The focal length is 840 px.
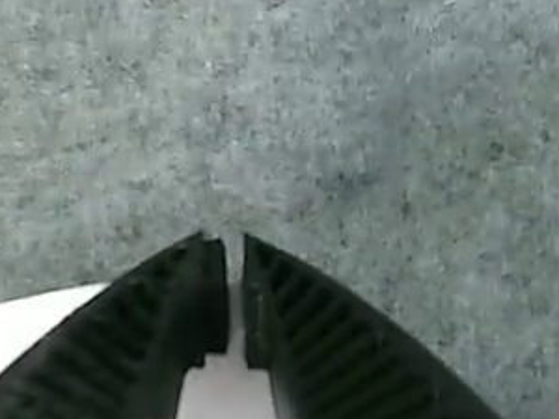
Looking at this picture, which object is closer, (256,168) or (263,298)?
(263,298)

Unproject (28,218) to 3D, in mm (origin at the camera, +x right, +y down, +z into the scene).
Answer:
(-54, 2, 184)

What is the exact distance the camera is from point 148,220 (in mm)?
184

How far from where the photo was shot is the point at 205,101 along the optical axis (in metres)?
0.186

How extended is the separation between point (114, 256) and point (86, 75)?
0.041 m

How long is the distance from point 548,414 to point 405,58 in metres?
0.080

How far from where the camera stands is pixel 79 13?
18.8 centimetres

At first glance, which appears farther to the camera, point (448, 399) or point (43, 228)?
point (43, 228)

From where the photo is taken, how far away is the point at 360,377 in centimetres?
10.4

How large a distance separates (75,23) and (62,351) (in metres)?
0.103

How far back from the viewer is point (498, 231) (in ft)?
0.600

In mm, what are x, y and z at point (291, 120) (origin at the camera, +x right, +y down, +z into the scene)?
(3, -20, 185)

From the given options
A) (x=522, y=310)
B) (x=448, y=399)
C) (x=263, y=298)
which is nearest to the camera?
(x=448, y=399)

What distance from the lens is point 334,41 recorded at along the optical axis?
186 mm

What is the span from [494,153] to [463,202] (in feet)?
0.042

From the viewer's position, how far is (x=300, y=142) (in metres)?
0.184

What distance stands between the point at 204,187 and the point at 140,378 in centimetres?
8.6

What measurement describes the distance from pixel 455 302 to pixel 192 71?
0.076 meters

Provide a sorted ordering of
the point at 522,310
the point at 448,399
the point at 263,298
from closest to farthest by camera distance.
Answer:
the point at 448,399
the point at 263,298
the point at 522,310

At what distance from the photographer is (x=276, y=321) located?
0.118m

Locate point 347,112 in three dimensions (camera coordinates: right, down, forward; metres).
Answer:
(0.015, -0.021, 0.185)

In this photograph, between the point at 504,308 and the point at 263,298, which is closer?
the point at 263,298

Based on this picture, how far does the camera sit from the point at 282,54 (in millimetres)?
186
